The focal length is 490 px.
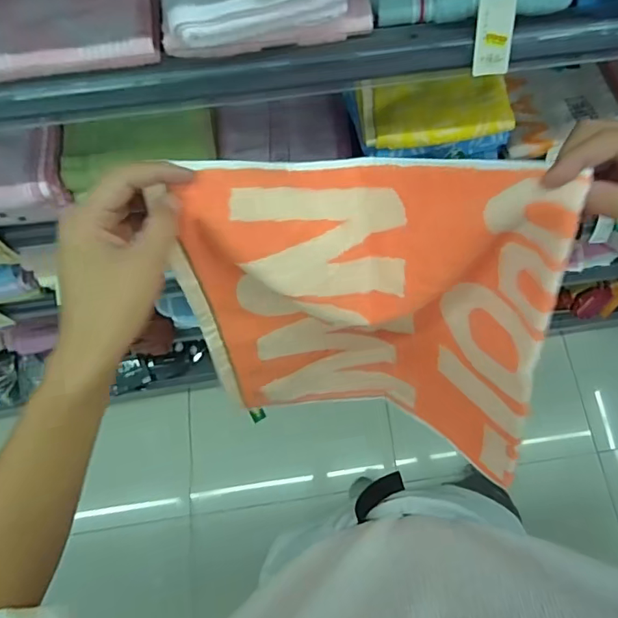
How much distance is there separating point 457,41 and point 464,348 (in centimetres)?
31.2

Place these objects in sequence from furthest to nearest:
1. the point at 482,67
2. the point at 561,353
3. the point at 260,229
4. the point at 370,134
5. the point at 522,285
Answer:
the point at 561,353, the point at 370,134, the point at 482,67, the point at 260,229, the point at 522,285

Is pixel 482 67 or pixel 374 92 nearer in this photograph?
pixel 482 67

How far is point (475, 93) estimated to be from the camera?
1.875 feet

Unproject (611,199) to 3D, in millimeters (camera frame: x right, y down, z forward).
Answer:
(180, -65, 264)

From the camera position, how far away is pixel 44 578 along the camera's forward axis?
0.388 metres

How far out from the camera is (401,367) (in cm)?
54.3

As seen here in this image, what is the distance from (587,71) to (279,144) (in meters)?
0.475

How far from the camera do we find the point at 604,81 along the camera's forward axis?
0.662 meters

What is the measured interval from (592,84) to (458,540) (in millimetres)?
660

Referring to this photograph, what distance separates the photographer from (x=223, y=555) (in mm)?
1715

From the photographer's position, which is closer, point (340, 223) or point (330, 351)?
point (340, 223)

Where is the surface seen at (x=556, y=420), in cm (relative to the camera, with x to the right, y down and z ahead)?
(92.8, 40.8, 172.7)

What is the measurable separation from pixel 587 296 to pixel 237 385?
1.183 metres

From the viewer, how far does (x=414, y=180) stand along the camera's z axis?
1.182ft

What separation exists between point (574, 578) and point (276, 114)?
66.3cm

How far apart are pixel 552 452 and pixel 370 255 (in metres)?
1.478

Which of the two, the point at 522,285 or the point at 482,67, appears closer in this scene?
the point at 522,285

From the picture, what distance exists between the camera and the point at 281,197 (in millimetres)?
374

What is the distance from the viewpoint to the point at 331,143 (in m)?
0.680

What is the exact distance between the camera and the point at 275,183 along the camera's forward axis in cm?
37.0

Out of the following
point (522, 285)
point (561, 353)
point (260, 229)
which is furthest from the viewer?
point (561, 353)

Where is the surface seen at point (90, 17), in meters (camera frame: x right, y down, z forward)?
(-0.205, -0.283, 0.480)
